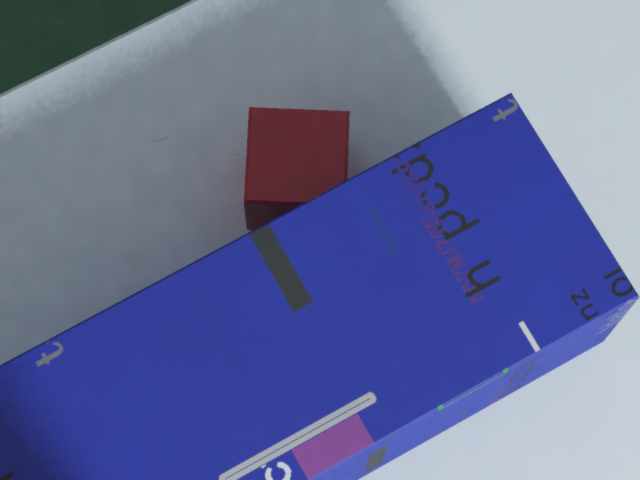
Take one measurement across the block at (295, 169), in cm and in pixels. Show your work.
Actual size ≈ 3.4 cm
Edges: (246, 168), (347, 172)
Size in the image = √((347 - 246)² + (172 - 168)²) = 101 px
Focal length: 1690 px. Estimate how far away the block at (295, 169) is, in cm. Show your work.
Depth = focal length · actual size / size in the image = 1690 · 3.4 / 101 = 56.9 cm
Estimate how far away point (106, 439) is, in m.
0.509
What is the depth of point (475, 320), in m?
0.520
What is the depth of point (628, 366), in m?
0.585
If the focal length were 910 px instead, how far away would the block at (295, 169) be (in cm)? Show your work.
Depth = focal length · actual size / size in the image = 910 · 3.4 / 101 = 30.6 cm
